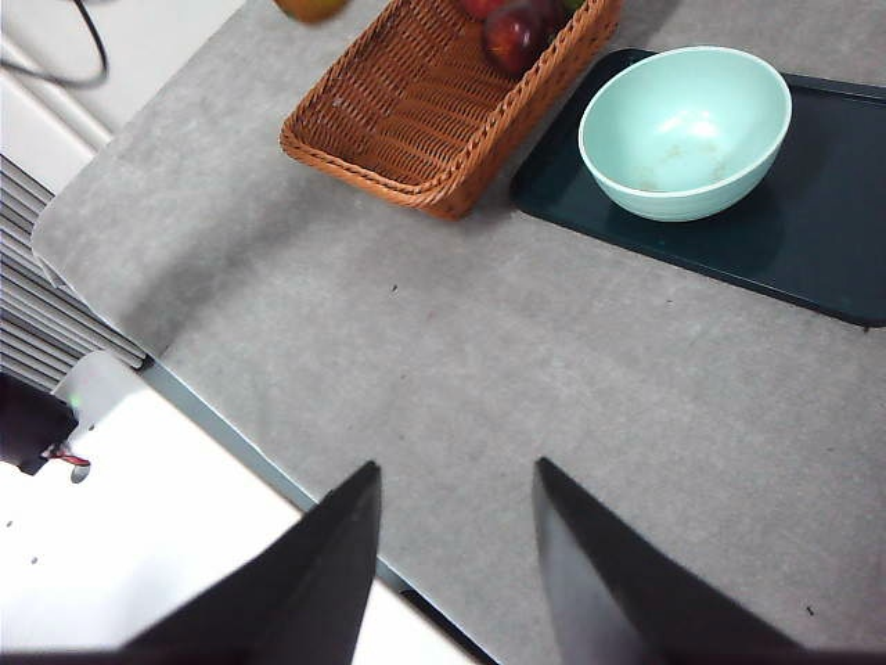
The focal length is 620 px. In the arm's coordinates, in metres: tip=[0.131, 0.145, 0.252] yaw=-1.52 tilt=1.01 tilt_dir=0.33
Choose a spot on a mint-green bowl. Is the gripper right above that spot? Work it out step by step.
Mint-green bowl: pixel (681, 135)
Spot straight below the gripper: (645, 639)
Gap right in the image ≈ 0.077 m
Gap up in the image ≈ 0.304 m
Image right, in the arm's axes = (cos(yaw), sin(yaw)) = (cos(-1.52), sin(-1.52)) = (0.051, -0.999)
Image up, in the arm's axes = (-sin(yaw), cos(yaw)) = (0.999, 0.051)
Move = gap right × image right + gap up × image up = 0.077 × (0.051, -0.999) + 0.304 × (0.999, 0.051) = (0.308, -0.061) m
Goal = tip + move = (0.131, 0.145) + (0.308, -0.061) = (0.439, 0.084) m
Length of the move = √(0.308² + (-0.061)²) = 0.314 m
Lined up (within 0.02 m)? 0.314 ≥ 0.02, so no
